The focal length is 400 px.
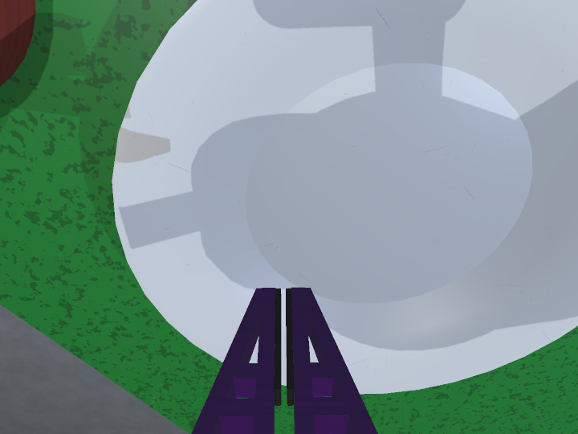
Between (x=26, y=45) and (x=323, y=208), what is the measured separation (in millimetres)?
107

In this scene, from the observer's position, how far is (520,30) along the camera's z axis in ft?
0.362

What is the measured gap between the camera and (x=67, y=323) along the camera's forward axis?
19.2cm

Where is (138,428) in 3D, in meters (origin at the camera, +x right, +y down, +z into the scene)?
(-0.573, 0.805, 1.538)

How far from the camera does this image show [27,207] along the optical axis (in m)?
0.154

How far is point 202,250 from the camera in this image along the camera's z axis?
152 millimetres

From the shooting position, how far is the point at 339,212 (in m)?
0.153

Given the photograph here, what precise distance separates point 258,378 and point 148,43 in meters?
0.103

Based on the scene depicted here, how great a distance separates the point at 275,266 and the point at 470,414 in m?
0.174

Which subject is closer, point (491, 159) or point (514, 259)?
point (491, 159)

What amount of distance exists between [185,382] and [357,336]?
10.3cm

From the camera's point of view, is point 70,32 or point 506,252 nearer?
point 70,32

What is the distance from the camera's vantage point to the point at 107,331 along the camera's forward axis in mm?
196

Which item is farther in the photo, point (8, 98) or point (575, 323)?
point (575, 323)

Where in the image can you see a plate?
(361, 178)

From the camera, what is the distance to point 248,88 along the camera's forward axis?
0.118 m

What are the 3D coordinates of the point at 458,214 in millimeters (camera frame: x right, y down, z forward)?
(65, -1, 155)

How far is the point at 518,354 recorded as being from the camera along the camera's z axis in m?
0.175
